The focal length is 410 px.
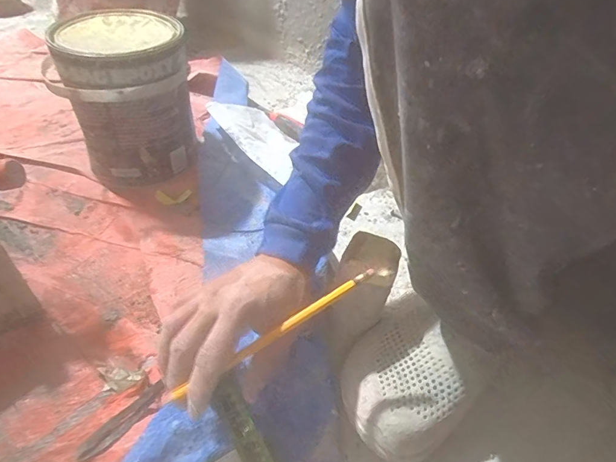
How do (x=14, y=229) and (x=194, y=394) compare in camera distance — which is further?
(x=14, y=229)

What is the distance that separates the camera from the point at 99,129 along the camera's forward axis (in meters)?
0.518

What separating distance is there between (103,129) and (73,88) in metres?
0.061

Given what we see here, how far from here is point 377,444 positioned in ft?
1.114

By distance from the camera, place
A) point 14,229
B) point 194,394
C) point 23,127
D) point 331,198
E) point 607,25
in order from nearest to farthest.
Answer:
1. point 607,25
2. point 194,394
3. point 331,198
4. point 14,229
5. point 23,127

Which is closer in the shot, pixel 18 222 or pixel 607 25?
pixel 607 25

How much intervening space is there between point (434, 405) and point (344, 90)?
0.283 m

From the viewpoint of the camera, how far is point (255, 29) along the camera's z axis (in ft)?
2.974

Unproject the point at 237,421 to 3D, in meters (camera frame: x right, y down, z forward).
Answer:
(-0.062, 0.168, 0.363)

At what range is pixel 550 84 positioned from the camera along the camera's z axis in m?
0.141

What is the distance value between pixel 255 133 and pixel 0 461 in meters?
0.501

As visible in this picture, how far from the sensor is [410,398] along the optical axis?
354 millimetres

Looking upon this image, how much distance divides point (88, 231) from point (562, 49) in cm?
53.7

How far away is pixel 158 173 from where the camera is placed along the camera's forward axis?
59.1 cm

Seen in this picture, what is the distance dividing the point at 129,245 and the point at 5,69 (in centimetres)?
56.7

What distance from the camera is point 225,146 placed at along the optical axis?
2.118ft

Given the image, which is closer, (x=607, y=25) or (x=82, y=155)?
(x=607, y=25)

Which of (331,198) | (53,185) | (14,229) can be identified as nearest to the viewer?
(331,198)

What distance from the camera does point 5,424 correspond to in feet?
1.165

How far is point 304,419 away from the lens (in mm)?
372

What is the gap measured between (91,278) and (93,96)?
0.210 metres

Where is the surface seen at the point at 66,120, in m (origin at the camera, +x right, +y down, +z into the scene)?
(-0.417, -0.189, 0.703)

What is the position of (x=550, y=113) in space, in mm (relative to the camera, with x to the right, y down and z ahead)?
(86, -42, 148)
